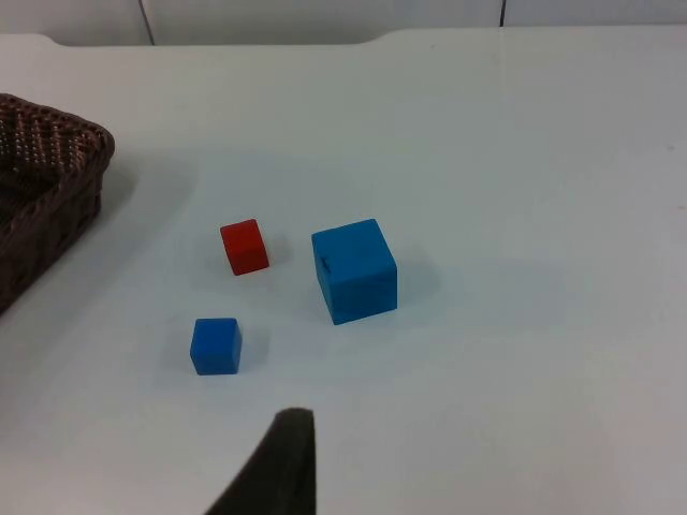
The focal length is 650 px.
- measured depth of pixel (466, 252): 20.1 in
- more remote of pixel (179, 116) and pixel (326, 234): Pixel (179, 116)
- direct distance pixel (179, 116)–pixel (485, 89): 11.9 in
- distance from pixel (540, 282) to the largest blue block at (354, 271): 5.7 in
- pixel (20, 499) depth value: 15.9 in
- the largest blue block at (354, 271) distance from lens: 17.3 in
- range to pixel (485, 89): 25.4 in
